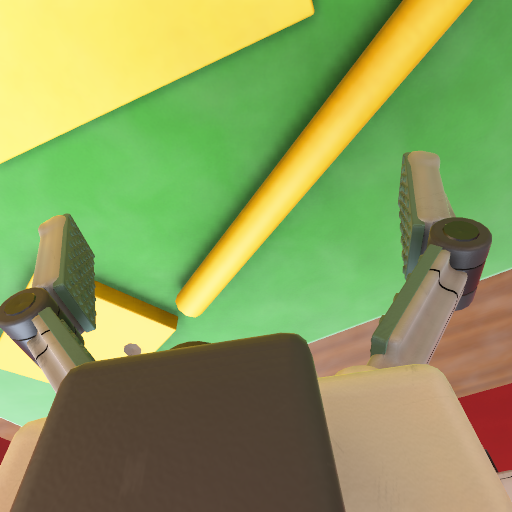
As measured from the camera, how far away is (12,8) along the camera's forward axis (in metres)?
0.189

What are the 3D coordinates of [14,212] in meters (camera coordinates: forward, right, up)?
(0.274, -0.184, 0.033)

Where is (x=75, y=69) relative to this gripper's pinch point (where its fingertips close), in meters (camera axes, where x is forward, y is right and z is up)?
(0.052, -0.097, 0.087)

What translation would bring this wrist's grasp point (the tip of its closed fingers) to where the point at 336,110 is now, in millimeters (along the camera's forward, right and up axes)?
(54, 55, 64)

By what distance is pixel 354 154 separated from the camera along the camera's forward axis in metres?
0.254

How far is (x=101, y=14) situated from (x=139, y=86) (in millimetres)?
38

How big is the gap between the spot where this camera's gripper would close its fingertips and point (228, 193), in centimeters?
11.7

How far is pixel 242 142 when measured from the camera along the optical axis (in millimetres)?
246

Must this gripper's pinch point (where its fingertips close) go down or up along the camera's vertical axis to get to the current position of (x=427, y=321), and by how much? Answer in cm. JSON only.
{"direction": "down", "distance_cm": 3.8}

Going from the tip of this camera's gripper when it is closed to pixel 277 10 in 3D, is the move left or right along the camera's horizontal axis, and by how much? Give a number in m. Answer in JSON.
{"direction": "right", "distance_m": 0.020}

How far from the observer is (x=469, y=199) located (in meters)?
0.282

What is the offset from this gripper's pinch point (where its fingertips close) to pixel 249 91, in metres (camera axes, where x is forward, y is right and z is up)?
(0.068, 0.004, 0.082)

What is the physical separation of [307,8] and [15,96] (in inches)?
7.02

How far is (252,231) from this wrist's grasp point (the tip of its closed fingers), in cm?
10.4

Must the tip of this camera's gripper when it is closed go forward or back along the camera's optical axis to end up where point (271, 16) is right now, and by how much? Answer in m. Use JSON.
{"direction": "forward", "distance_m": 0.039}

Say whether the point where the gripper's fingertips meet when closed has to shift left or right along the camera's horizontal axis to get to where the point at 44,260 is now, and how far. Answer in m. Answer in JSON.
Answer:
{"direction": "left", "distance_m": 0.067}

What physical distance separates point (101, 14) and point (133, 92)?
0.132ft

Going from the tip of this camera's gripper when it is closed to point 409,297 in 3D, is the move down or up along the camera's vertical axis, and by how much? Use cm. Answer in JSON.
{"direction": "down", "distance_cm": 3.1}

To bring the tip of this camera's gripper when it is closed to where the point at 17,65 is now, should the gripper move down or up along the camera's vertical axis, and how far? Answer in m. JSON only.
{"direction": "up", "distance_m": 0.088}

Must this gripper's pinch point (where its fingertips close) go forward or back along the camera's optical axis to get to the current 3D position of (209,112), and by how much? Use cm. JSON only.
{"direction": "forward", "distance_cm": 7.5}
